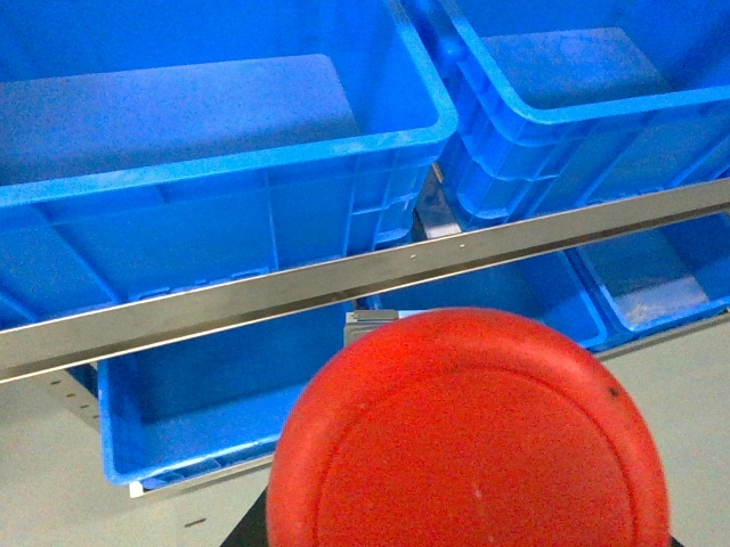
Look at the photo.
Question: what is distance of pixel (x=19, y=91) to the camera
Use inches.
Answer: Roughly 19.2 inches

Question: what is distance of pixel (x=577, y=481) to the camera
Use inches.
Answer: Roughly 2.9 inches

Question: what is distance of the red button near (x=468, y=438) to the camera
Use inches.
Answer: Roughly 3.0 inches

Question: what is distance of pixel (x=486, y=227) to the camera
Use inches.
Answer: Roughly 19.0 inches

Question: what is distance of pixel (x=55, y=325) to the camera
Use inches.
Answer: Roughly 14.4 inches

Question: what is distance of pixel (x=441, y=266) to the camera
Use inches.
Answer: Roughly 20.0 inches

